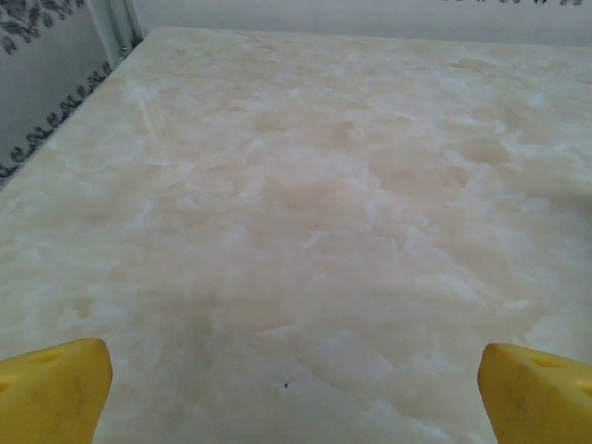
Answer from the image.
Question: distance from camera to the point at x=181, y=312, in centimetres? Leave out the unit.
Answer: 20.0

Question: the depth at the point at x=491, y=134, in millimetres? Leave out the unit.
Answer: 303

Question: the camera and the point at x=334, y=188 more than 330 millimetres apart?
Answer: No.

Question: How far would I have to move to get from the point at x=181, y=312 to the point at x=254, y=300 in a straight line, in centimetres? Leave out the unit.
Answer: 4.0

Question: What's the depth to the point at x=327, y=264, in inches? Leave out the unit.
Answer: 8.7

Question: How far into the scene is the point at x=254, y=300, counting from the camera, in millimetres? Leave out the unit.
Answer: 205

